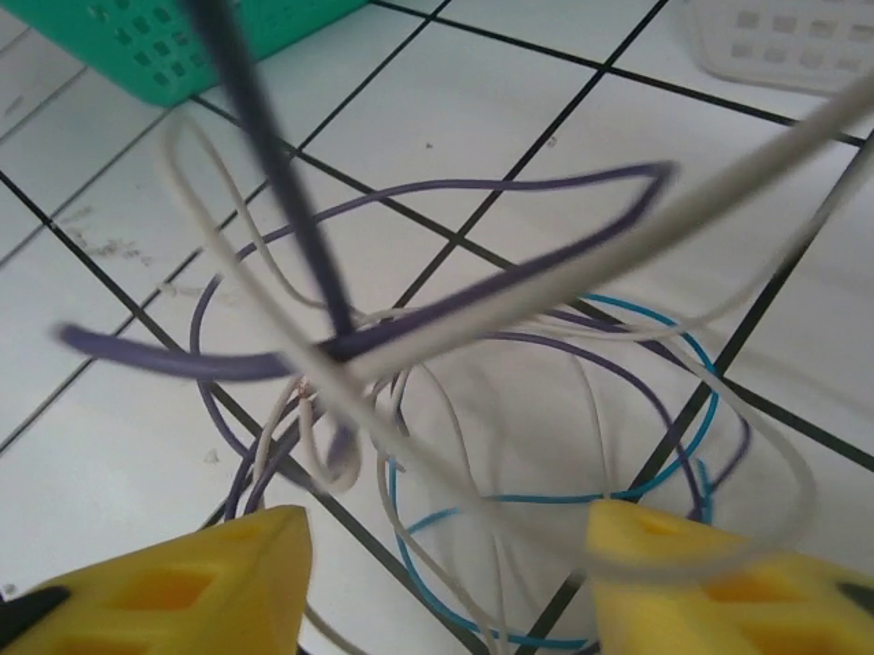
On the horizontal axis of the image, the gripper is positioned relative to the white basket located at <794, 44> on the left.
Since the teal basket located at <141, 41> won't move, the white basket located at <794, 44> must go to the left in the image to meet it.
Relative to the teal basket located at <141, 41>, the white basket located at <794, 44> in camera depth is closer.
